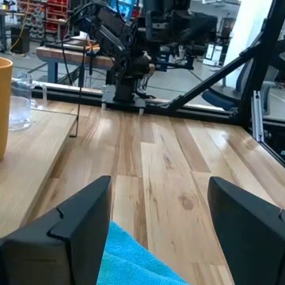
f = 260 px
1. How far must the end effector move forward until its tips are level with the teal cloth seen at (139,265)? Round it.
0.10m
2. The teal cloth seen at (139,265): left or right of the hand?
left
